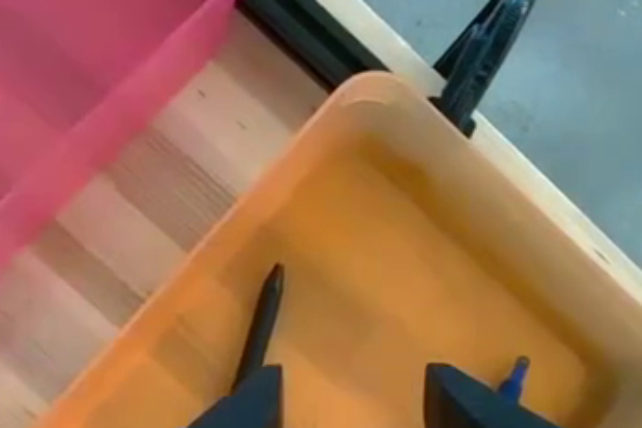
Question: What sign is the shallow orange plastic bin @ (438, 274)'s horizontal offset from centre if rightward counts as positive, negative or positive?
Answer: positive

Question: To push the shallow orange plastic bin @ (438, 274) off the farther of the photo's left and right edges, which side of it do I poke, left or right?
Answer: right

